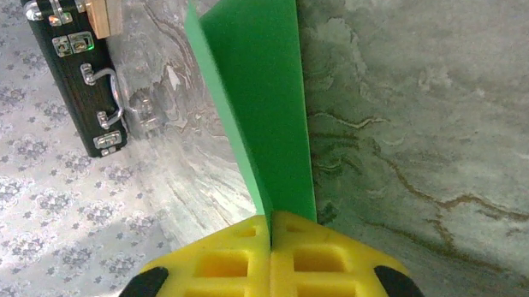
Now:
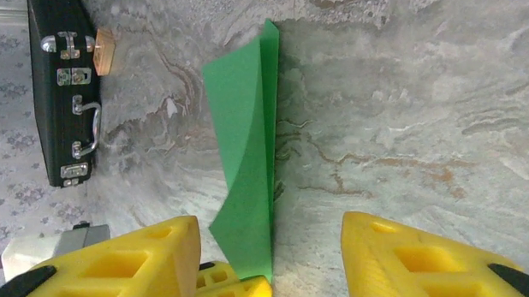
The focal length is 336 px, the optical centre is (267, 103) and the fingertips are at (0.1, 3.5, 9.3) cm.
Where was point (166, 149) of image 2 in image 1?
[180, 126]
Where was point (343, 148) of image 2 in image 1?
[456, 181]
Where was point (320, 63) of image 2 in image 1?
[392, 6]
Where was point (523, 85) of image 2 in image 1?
out of view
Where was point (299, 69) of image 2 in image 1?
[344, 21]
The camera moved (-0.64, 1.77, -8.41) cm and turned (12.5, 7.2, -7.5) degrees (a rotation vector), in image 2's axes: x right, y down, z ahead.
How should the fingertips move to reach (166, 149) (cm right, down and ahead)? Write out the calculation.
Same point in image 1: (180, 126)
Lens distortion: small
With the camera's turn undone = (180, 126) rotated by (-12.5, -7.2, 7.5) degrees = (121, 189)
Disparity in x = 121 - 166 = -45 px
Pixels from centre = 121 - 267 = -146 px
Depth = (focal length × move right - pixels from centre × move ahead) / disparity = (336 × (-0.64) - (-146) × (-8.41)) / (-45) = (-215.04 - 1227.86) / (-45) = -1442.9 / (-45) = 32.1 cm
Right of the camera = (x - centre x) × depth / focal length = (166 - 267) × 32.1 / 336 = -9.6 cm
Down from the camera = (y - centre y) × depth / focal length = (149 - 103) × 32.1 / 336 = 4.4 cm
From the fingertips = (right, down, depth) - fingertips = (-9.6, 4.4, 32.1) - (0.1, 3.5, 9.3) = (-9.7, 0.9, 22.8) cm
Between the fingers? no
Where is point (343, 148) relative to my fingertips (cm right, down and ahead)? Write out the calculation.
Same point in image 1: (456, 181)
Lens distortion: small
With the camera's turn undone = (456, 181) rotated by (-12.5, -7.2, 7.5) degrees = (400, 279)
Disparity in y = 279 - 148 = 131 px
Pixels from centre = 279 - 103 = 176 px
Depth = (focal length × move down - pixels from centre × move ahead) / disparity = (336 × 1.77 - 176 × (-8.41)) / 131 = (594.72 - (-1480.16)) / 131 = 2074.88 / 131 = 15.8 cm
Right of the camera = (x - centre x) × depth / focal length = (343 - 267) × 15.8 / 336 = 3.6 cm
Down from the camera = (y - centre y) × depth / focal length = (148 - 103) × 15.8 / 336 = 2.1 cm
From the fingertips = (right, down, depth) - fingertips = (3.6, 2.1, 15.8) - (0.1, 3.5, 9.3) = (3.5, -1.4, 6.5) cm
Between the fingers? no
